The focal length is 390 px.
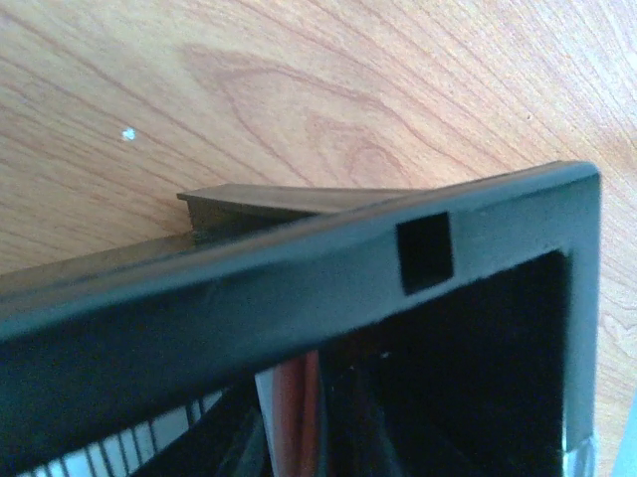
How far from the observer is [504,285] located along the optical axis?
5.4cm

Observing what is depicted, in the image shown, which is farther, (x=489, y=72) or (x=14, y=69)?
(x=489, y=72)

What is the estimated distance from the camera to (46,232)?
0.086 m

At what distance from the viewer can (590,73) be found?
0.195 metres

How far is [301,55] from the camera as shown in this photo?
113 millimetres

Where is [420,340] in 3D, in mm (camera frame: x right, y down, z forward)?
(19, 20, 73)

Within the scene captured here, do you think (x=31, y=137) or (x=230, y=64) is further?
(x=230, y=64)

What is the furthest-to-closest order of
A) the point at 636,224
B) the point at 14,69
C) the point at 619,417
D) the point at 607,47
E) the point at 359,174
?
1. the point at 619,417
2. the point at 636,224
3. the point at 607,47
4. the point at 359,174
5. the point at 14,69

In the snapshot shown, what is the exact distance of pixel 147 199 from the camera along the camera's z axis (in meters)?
0.096

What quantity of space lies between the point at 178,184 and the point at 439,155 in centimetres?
9.6

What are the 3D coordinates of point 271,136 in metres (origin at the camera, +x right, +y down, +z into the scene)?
(-0.013, -0.028, 0.111)

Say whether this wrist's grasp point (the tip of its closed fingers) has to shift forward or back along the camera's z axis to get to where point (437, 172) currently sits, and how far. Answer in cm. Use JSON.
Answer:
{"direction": "forward", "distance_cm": 5.1}

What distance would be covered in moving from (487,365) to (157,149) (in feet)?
0.281

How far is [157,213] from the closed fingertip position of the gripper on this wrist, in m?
0.057

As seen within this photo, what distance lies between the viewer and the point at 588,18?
188 mm

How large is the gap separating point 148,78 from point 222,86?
0.018 metres

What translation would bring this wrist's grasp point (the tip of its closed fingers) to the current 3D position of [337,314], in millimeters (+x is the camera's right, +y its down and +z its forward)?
(0, -26, -62)

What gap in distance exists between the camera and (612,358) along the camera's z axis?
251 millimetres

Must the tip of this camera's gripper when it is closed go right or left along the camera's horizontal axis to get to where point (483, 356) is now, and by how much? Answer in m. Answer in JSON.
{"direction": "right", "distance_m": 0.024}

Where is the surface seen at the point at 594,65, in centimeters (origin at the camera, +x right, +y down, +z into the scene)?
(14.1, -8.8, 19.6)

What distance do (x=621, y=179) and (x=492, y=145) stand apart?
125 mm

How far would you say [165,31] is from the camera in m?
0.093

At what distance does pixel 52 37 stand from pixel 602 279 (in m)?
0.279

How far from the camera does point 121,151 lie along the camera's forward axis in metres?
0.092

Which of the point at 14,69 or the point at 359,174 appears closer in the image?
the point at 14,69

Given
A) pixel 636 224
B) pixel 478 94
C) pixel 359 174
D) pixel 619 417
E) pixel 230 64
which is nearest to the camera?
pixel 230 64

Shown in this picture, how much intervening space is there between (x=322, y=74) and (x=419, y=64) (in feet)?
0.134
